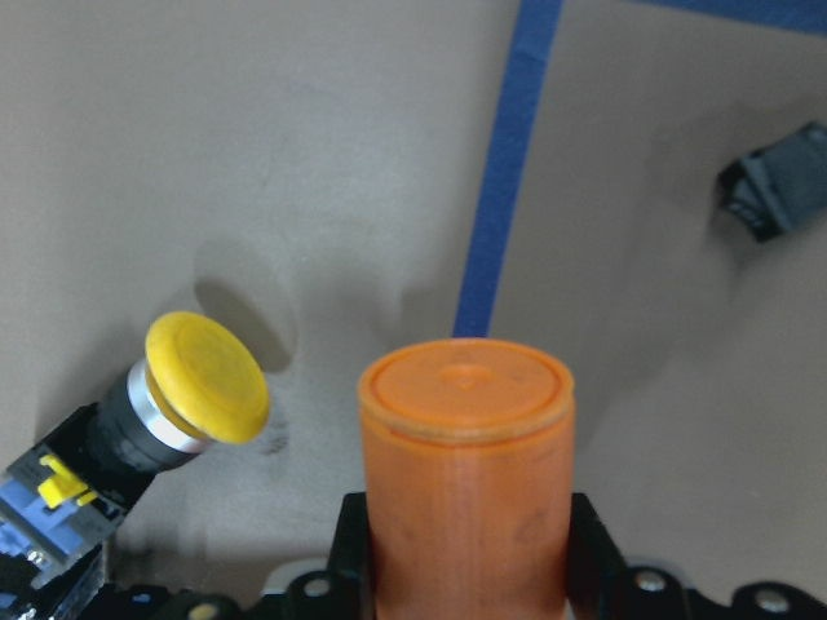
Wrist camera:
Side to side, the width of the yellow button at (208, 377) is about 3 centimetres.
